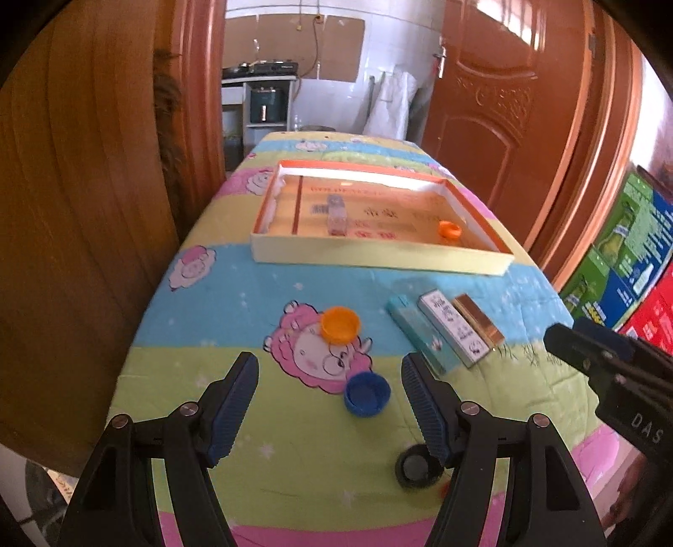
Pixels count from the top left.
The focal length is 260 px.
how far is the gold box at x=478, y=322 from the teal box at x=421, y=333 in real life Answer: ~58 mm.
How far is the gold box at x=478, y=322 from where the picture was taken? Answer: ~202 mm.
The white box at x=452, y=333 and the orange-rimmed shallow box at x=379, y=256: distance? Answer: ~102 mm.
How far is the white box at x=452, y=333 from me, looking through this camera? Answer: ~198 mm.
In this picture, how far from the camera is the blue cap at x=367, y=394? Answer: ~160 mm.
